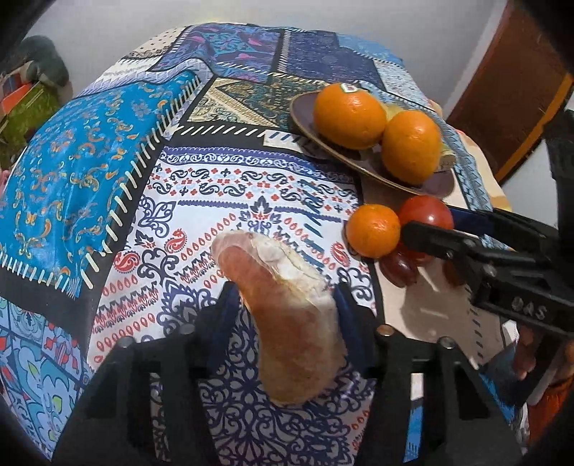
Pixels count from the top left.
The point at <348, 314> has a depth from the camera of 0.090 m.
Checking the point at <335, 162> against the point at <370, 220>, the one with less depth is the point at <370, 220>.
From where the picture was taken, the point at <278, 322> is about 0.102 m away.
